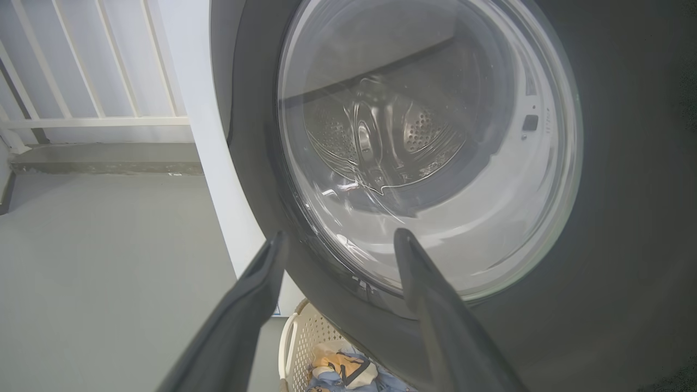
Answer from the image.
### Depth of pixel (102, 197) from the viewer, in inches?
~41.0 inches

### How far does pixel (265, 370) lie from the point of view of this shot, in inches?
~20.3 inches

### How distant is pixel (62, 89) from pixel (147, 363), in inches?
~46.1 inches

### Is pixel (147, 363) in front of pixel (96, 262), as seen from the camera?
yep

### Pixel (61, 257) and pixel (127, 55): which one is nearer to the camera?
pixel (61, 257)

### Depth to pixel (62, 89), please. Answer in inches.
~40.7 inches

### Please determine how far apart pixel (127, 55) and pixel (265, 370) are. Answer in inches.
~47.1 inches

